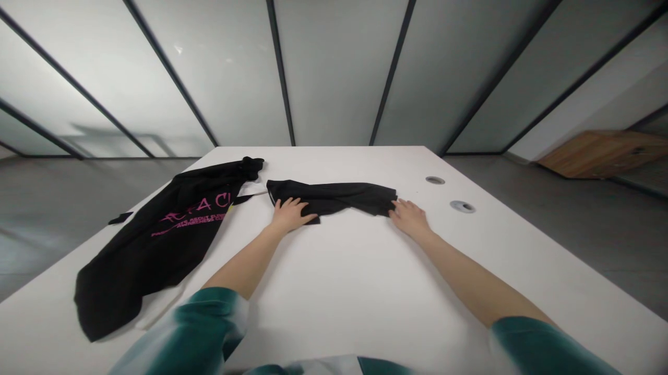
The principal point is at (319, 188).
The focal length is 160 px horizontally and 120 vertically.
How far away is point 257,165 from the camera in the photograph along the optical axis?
0.705 meters

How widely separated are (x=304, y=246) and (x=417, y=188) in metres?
0.494

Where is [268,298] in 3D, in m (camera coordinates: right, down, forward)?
(-0.102, 0.291, 0.324)

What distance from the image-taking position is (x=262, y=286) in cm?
33.2

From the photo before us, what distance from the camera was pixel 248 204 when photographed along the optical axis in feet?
1.808

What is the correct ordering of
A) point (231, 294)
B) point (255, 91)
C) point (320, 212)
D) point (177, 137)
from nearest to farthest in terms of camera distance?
point (231, 294) → point (320, 212) → point (255, 91) → point (177, 137)

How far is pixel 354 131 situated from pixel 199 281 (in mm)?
2136

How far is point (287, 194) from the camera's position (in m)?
0.543

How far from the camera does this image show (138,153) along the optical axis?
241.8cm

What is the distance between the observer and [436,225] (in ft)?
1.510

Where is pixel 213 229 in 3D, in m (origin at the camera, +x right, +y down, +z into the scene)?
(-0.285, 0.146, 0.434)

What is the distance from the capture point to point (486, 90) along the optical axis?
1.562 metres

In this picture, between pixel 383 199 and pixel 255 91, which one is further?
pixel 255 91

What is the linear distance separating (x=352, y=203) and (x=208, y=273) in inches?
17.17

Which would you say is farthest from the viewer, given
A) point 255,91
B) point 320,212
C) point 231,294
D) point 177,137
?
point 177,137

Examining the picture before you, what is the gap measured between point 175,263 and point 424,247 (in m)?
0.561

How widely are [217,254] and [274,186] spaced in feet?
0.909

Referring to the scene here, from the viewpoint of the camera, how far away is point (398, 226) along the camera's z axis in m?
0.435

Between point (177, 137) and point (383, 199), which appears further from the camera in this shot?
point (177, 137)

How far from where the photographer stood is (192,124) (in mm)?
1788

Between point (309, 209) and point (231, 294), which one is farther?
point (309, 209)

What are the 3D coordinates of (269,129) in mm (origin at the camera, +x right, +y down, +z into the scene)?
(-607, -944, 1945)

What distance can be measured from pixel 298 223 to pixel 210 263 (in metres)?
0.233
